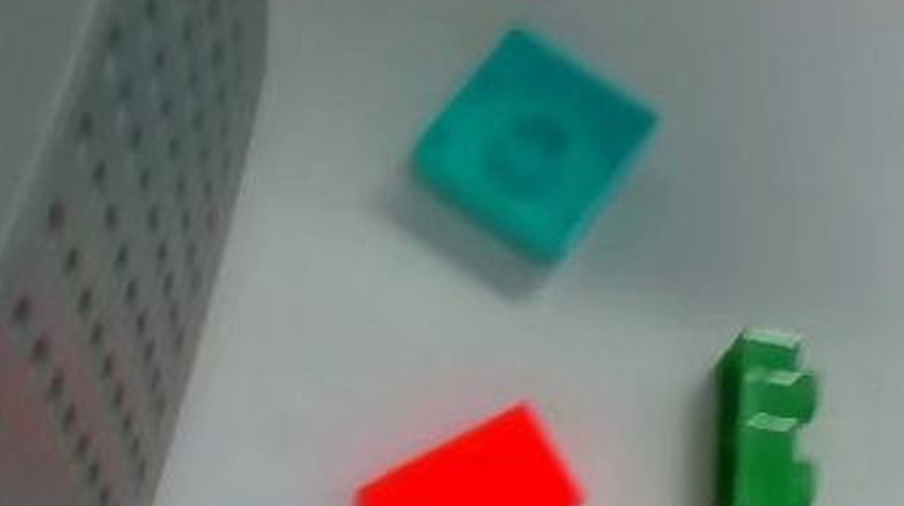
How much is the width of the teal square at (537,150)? 3.3 cm, roughly.
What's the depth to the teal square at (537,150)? About 28.3 cm from the camera.
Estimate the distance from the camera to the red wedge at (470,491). Looks like 25.5 cm.
